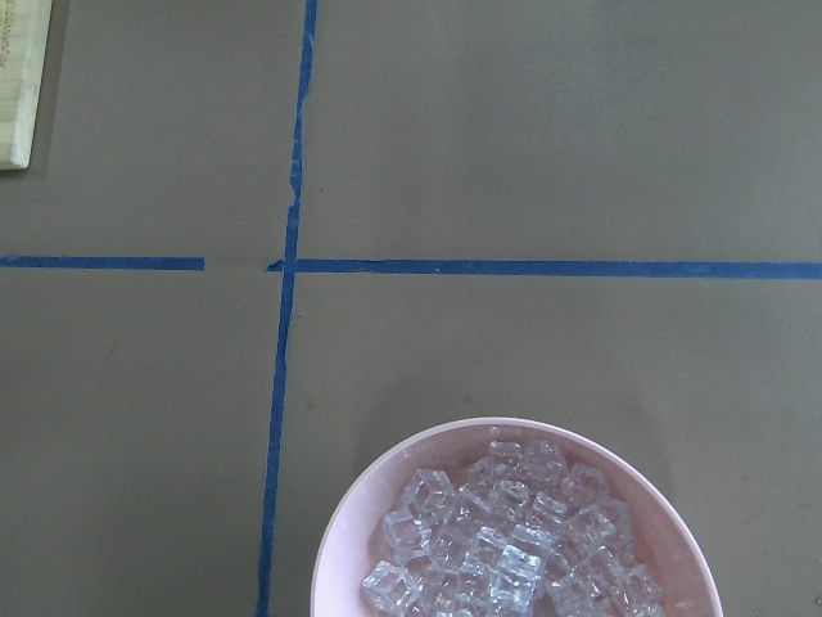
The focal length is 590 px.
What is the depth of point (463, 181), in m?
0.420
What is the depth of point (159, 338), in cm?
46.7
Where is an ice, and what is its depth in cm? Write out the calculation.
Location: (429, 495)
Edge pixels: (416, 516), (445, 473)
Span in pixels = √((445 - 416)² + (516 - 473)²) = 52 px
Real span ≈ 3.1 cm
Depth = focal length · real span / span in pixels = 590 · 3.1 / 52 = 35.2 cm
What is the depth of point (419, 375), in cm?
41.3
